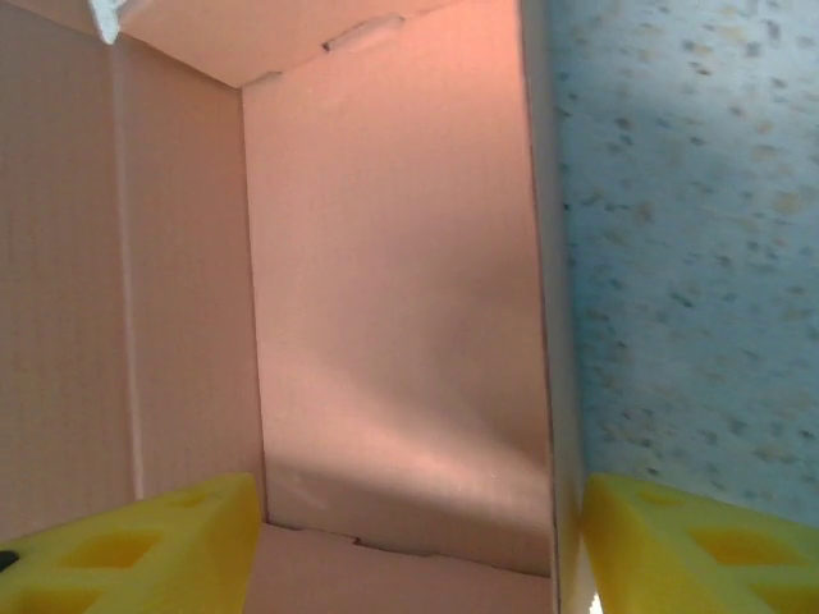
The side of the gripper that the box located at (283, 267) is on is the left.
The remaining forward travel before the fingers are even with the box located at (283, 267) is 0.073 m.
